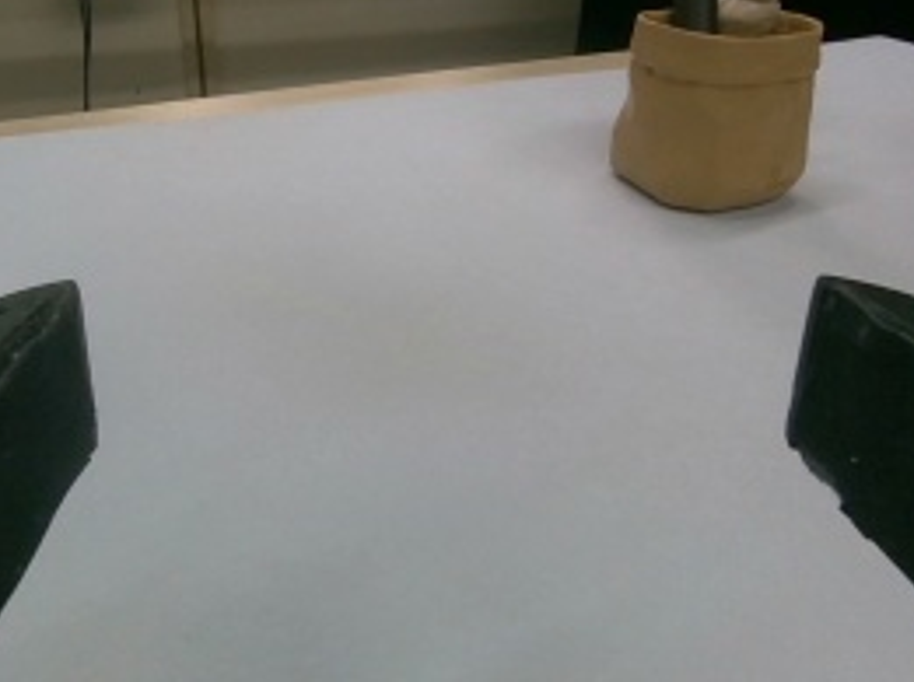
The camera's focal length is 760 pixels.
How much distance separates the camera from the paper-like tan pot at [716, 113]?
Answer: about 12.3 in
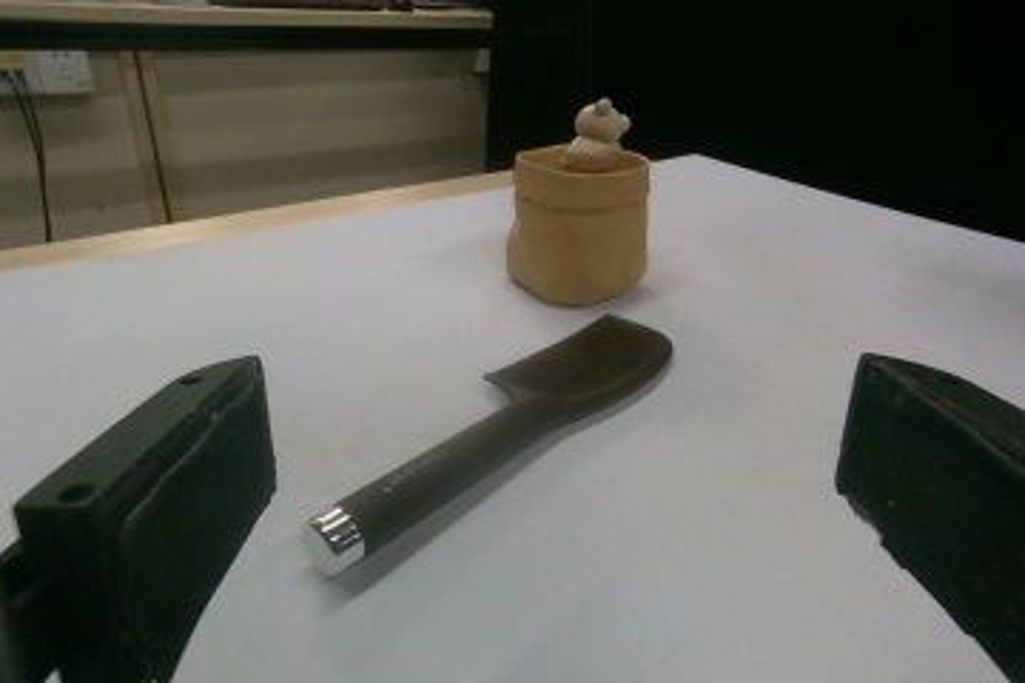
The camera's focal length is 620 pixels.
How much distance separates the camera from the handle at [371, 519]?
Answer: about 7.3 in
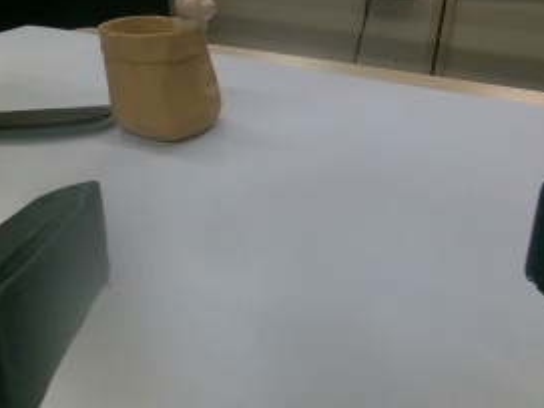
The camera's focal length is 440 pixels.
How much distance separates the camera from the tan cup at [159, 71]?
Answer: about 11.7 in
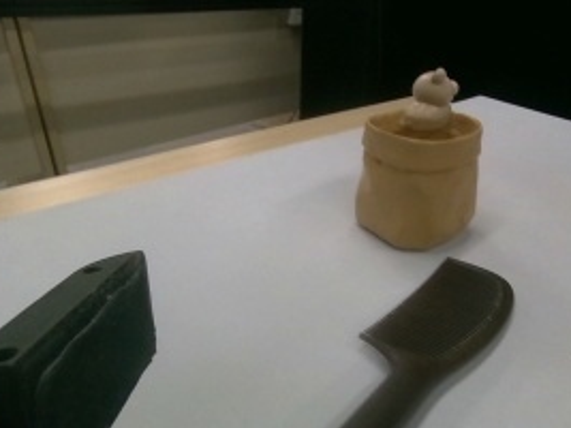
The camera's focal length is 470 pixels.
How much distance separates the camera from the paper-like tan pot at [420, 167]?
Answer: about 10.8 in
